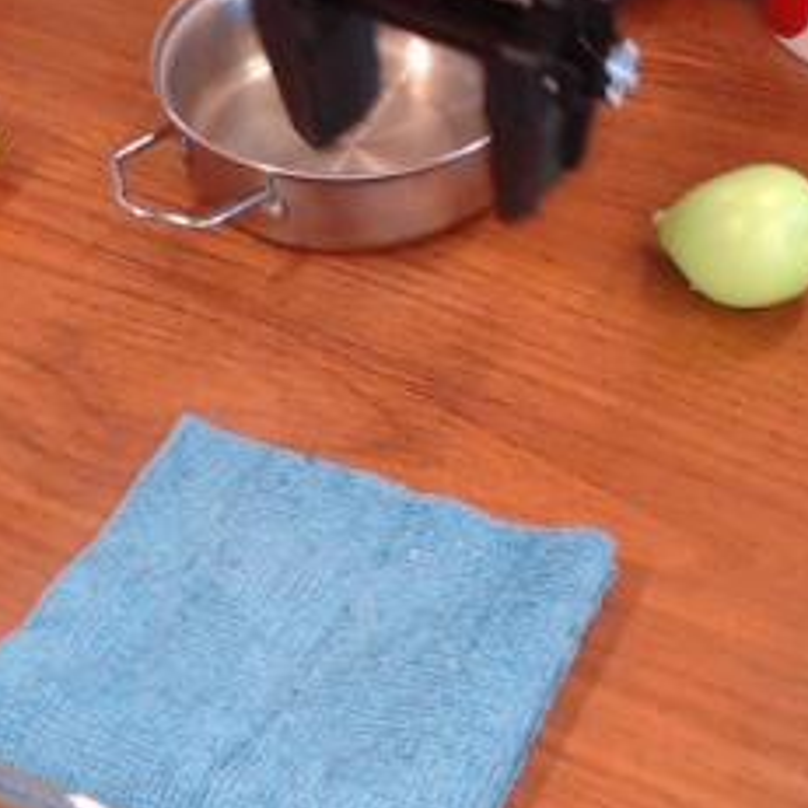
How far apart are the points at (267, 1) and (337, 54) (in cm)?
2.7
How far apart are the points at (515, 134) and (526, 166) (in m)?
0.008
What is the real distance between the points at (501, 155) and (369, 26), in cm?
6.1
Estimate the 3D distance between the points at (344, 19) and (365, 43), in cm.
1.3
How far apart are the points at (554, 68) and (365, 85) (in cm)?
8.1
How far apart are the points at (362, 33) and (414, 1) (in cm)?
4.2
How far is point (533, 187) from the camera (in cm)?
45.8
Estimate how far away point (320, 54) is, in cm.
48.3
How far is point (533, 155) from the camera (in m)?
0.45
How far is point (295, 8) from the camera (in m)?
0.47
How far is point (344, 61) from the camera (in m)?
0.49
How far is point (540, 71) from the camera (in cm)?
43.2
